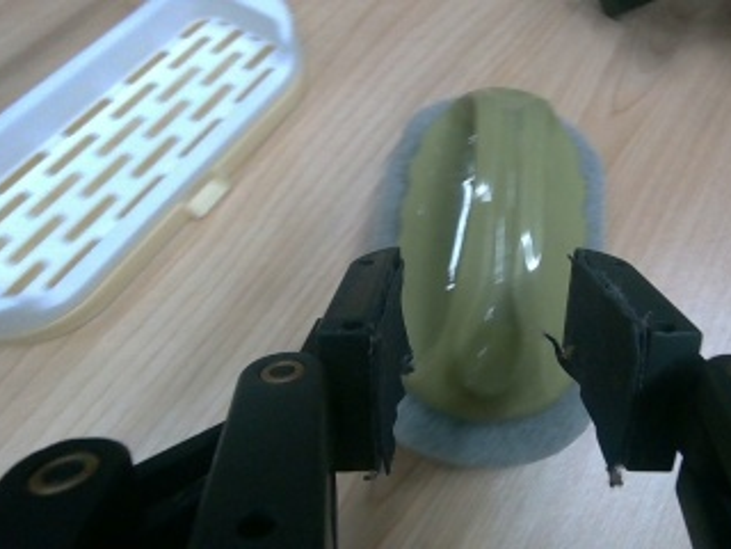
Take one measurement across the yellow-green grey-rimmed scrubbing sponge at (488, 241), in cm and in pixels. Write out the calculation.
Actual size ~ 11.6 cm
Endpoints: (488, 90), (488, 465)
Size in pixels = 465 - 90 = 375 px
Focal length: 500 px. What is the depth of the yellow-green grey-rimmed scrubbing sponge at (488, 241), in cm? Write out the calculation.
Depth = focal length * actual size / size in pixels = 500 * 11.6 / 375 = 15.5 cm
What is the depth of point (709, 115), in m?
0.23
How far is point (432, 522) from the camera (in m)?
0.15
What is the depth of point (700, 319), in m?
0.18
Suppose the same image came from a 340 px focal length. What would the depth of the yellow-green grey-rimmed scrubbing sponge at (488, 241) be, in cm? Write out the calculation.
Depth = focal length * actual size / size in pixels = 340 * 11.6 / 375 = 10.5 cm
